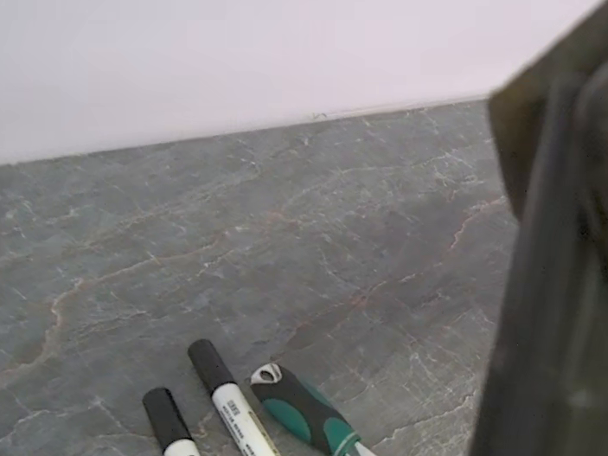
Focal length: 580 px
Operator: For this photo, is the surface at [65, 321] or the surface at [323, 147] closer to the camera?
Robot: the surface at [65, 321]
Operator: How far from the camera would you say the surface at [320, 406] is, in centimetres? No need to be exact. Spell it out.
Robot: thirty-one centimetres
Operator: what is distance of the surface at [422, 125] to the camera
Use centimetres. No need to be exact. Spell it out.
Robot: fifty-eight centimetres
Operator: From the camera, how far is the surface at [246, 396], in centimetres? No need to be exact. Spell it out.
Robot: thirty-four centimetres
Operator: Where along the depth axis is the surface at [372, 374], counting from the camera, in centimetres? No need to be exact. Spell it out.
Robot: thirty-five centimetres
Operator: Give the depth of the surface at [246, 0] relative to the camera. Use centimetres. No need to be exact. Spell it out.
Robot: fifty-three centimetres
